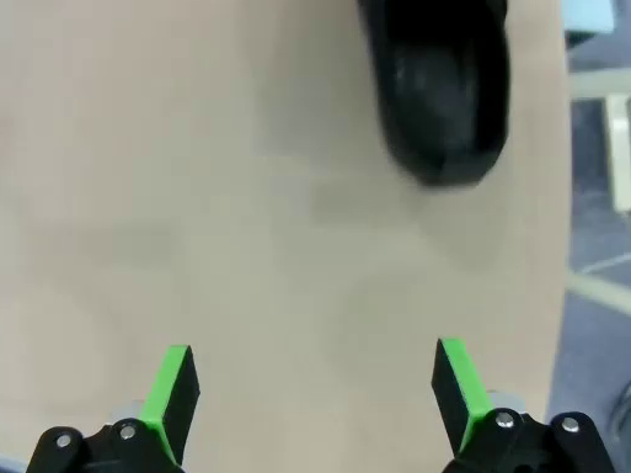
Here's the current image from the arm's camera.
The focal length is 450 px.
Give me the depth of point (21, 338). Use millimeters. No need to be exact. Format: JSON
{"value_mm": 364}
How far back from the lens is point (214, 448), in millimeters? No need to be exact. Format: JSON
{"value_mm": 378}
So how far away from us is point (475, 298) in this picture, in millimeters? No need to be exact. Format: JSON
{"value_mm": 318}
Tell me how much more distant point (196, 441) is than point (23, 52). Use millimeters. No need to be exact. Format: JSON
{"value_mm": 92}
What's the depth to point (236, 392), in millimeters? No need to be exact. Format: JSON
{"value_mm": 356}
